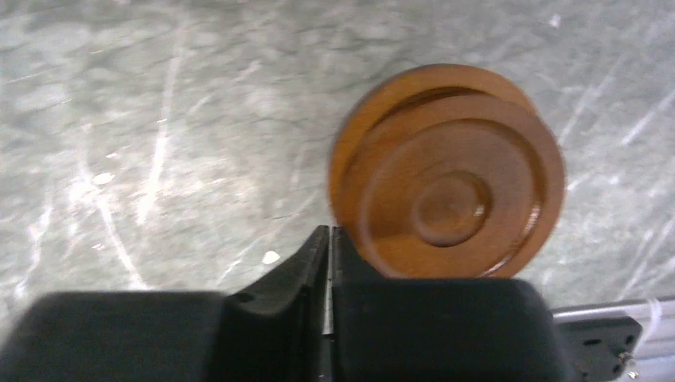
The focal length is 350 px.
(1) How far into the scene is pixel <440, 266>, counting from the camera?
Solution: 17.0 cm
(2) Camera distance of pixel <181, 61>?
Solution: 17.5 cm
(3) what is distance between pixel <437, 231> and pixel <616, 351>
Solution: 26.3 cm
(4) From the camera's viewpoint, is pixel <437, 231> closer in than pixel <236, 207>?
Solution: yes
